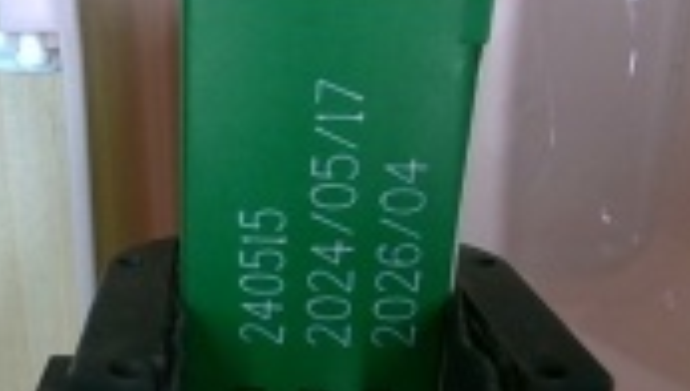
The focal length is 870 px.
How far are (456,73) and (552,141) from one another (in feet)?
0.600

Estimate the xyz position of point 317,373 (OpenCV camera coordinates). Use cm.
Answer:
(-0.3, 1.8, 8.8)

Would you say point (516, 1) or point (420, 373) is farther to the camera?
point (516, 1)

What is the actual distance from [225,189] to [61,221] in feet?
0.590

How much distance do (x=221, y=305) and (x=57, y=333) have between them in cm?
18.9

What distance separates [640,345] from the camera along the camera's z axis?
242mm

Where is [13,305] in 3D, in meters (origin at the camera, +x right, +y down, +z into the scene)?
(-0.101, 0.033, 0.252)

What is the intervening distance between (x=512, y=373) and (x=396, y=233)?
1.7 cm

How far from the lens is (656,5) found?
25.3 centimetres

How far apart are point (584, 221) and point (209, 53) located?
207 millimetres

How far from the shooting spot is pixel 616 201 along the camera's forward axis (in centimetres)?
26.8

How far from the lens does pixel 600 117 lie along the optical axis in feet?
0.853

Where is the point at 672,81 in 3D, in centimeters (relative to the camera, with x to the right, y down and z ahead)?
(9.0, -3.1, 26.0)

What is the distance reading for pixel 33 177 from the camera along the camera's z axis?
0.243m

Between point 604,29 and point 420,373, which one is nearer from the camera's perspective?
point 420,373

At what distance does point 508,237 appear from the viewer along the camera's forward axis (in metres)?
0.267

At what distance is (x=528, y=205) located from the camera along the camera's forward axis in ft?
0.870

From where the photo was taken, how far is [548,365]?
0.260 feet

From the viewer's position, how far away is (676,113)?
0.263m

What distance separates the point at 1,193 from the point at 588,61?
0.170 m
